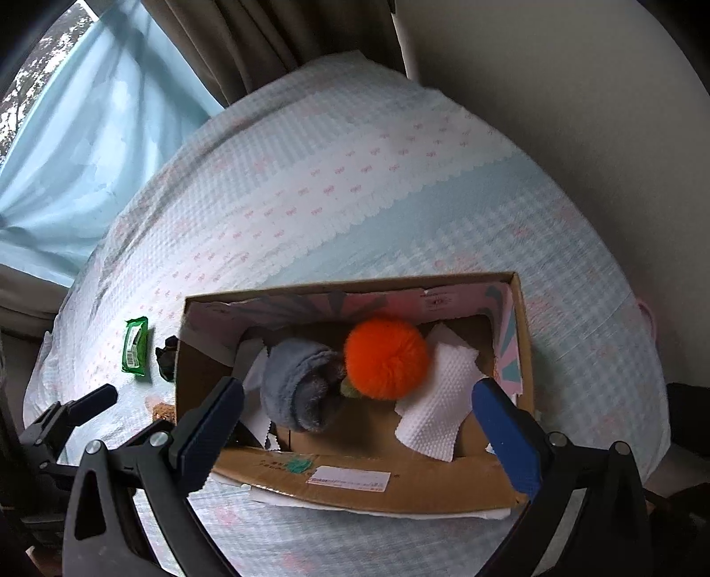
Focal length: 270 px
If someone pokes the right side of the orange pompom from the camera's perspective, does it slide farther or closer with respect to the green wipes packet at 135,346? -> Closer
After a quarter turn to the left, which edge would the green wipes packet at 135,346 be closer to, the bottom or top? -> Bottom
